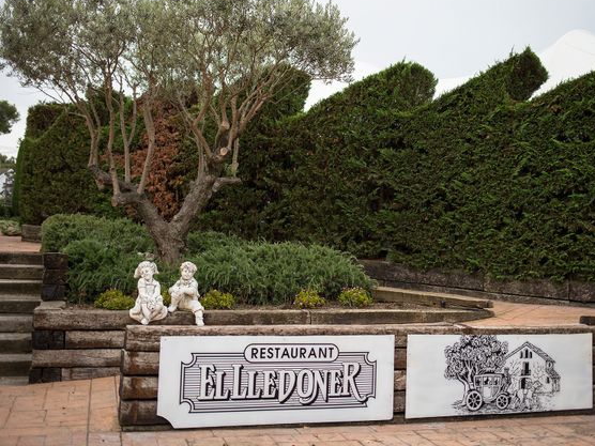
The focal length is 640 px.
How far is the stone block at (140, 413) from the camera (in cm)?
470.7
